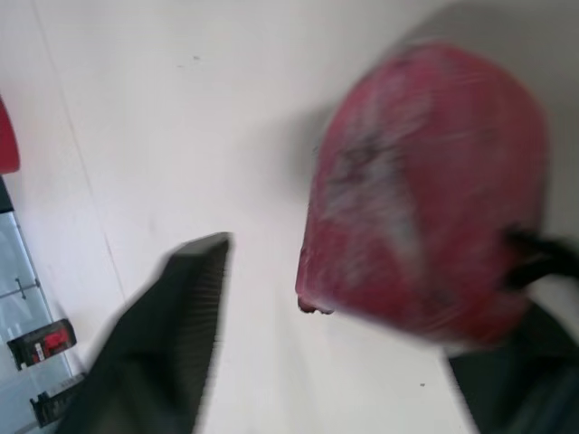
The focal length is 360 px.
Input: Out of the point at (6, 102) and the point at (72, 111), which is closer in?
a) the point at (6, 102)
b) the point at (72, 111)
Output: b) the point at (72, 111)
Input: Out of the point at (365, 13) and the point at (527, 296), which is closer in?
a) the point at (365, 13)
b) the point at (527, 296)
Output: b) the point at (527, 296)
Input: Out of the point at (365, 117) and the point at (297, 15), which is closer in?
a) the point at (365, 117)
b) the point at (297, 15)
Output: a) the point at (365, 117)
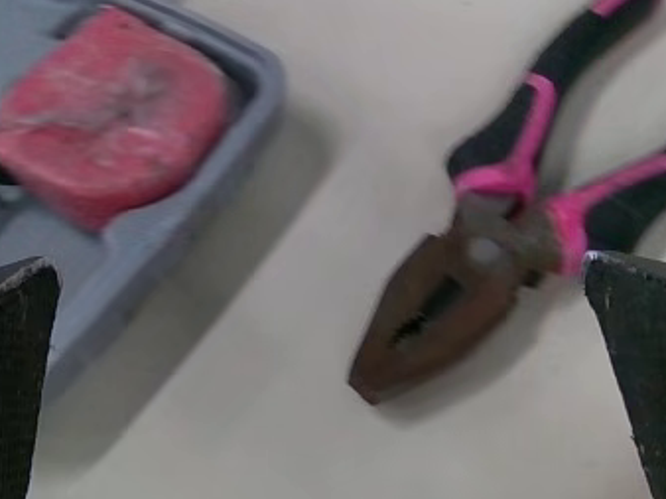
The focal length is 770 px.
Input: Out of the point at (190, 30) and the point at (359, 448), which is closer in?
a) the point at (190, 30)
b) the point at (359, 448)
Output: b) the point at (359, 448)
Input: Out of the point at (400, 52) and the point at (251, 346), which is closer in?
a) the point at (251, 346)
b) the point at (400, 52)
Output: a) the point at (251, 346)
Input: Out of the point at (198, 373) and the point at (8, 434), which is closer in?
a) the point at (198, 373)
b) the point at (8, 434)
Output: b) the point at (8, 434)
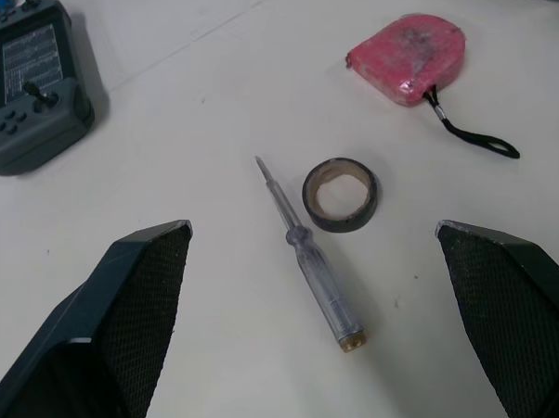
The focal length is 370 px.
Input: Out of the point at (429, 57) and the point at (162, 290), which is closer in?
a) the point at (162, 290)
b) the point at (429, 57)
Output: a) the point at (162, 290)
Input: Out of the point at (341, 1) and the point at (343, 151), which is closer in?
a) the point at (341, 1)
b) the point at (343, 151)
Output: b) the point at (343, 151)
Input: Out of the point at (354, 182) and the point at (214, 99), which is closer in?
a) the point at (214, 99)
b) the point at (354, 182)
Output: b) the point at (354, 182)
